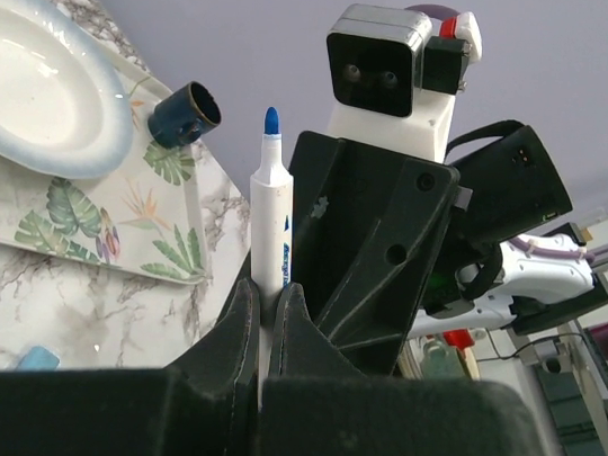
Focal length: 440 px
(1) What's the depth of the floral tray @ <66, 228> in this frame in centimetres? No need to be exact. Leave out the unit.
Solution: 41
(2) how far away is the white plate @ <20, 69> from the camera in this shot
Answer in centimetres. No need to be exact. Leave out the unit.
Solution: 42
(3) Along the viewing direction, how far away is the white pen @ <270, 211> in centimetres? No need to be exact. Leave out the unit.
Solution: 12
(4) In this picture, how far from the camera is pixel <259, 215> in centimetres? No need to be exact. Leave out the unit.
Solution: 12
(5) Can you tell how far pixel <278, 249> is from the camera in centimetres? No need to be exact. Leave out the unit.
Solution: 13
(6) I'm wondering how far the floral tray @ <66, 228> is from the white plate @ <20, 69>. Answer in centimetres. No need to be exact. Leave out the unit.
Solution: 16
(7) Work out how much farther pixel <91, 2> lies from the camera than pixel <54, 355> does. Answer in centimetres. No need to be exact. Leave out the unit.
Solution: 24
